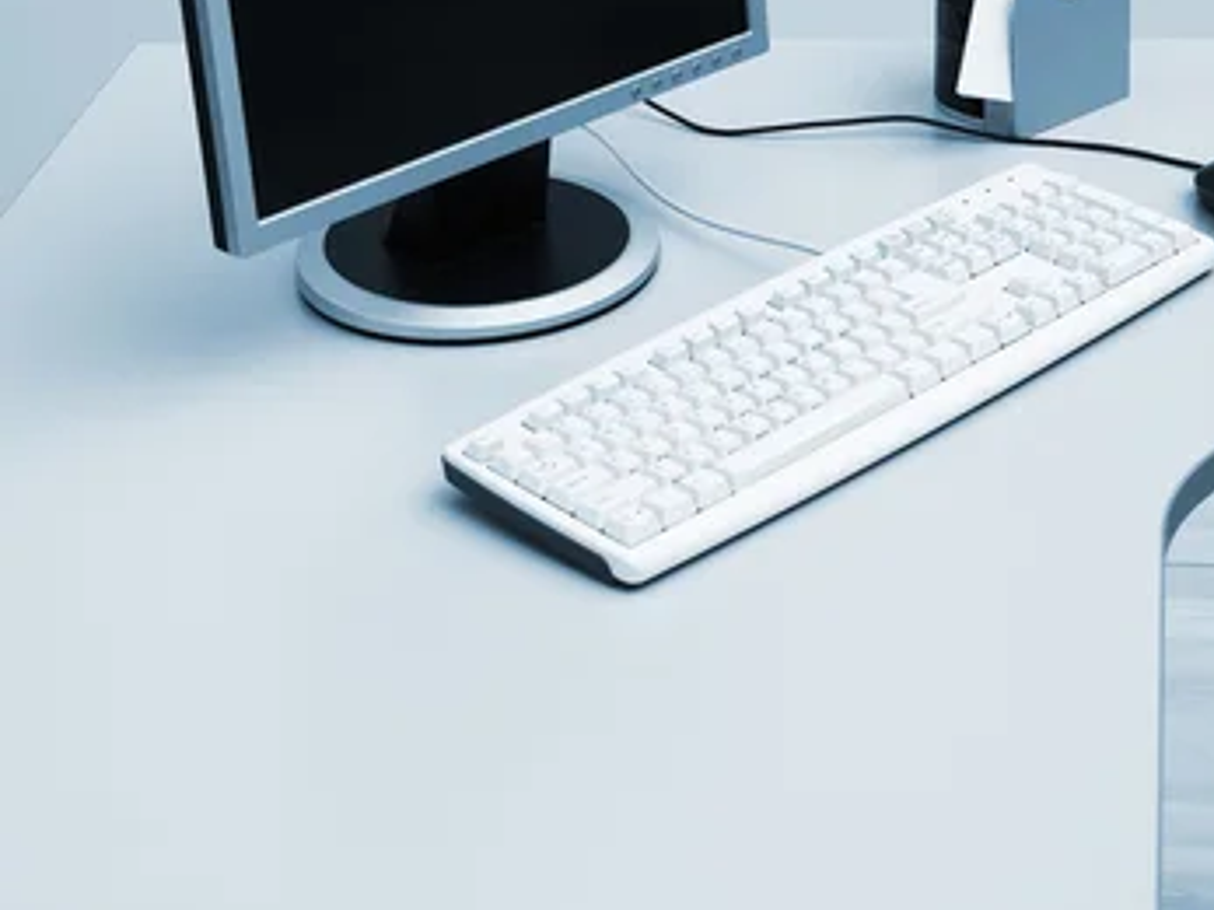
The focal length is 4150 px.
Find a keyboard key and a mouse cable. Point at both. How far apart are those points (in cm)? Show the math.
Keyboard key: pixel (816, 428), depth ≈ 192.2 cm
Mouse cable: pixel (911, 120), depth ≈ 224.9 cm
Gap in the image plane ≈ 17.8 cm
Depth gap = 224.9 − 192.2 = 32.7 cm
Straight-line distance = √(gap in the image plane² + depth gap²) = √(17.8² + 32.7²) = 37.2 cm
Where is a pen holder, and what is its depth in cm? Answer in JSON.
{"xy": [1040, 40], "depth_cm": 220.3}
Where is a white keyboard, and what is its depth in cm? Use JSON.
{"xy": [823, 369], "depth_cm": 196.6}
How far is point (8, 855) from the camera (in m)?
1.726
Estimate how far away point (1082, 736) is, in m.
1.756
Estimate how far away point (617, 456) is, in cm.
190.6
